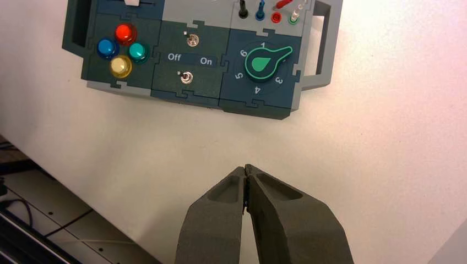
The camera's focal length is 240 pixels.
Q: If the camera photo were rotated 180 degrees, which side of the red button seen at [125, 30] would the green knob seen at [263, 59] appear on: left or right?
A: Left.
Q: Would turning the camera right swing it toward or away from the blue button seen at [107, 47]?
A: Away from.
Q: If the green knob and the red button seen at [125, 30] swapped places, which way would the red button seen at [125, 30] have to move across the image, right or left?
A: Right.
